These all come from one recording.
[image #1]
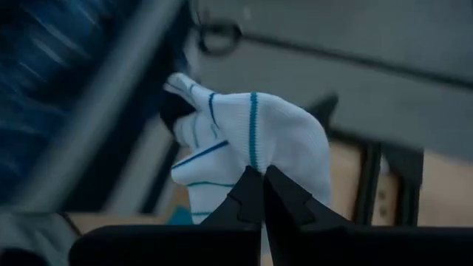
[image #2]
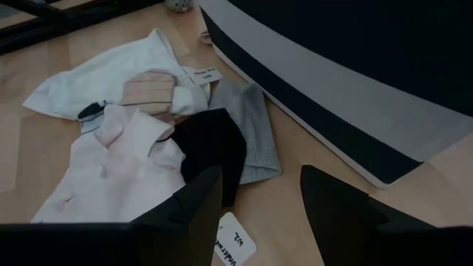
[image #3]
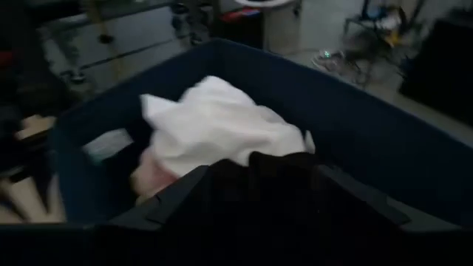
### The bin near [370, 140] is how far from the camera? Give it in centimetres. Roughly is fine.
29 centimeters

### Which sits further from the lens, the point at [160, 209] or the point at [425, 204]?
the point at [425, 204]

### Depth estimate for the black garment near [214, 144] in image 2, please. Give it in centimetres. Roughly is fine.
28 centimeters

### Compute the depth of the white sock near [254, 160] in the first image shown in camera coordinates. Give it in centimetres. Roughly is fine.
10 centimeters

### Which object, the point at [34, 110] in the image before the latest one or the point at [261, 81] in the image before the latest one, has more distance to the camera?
the point at [34, 110] in the image before the latest one

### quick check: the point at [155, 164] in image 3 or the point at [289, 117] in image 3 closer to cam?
the point at [155, 164] in image 3

